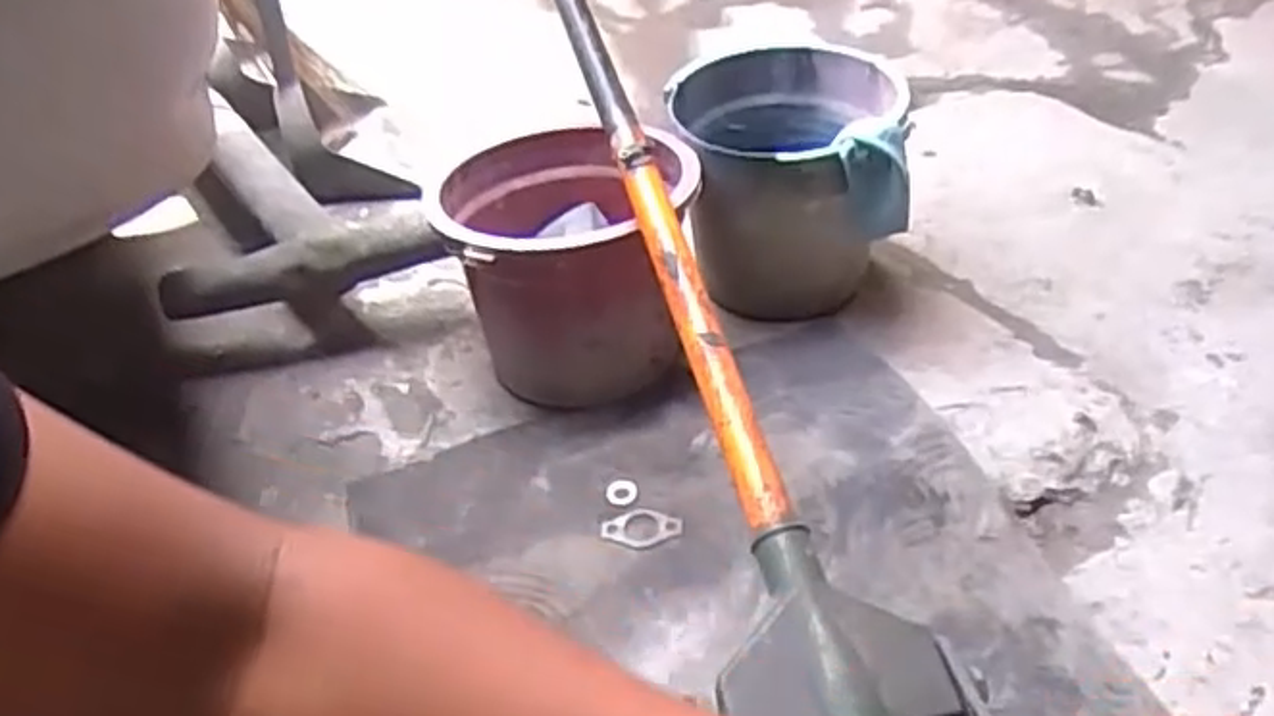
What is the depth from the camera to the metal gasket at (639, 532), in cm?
101.6
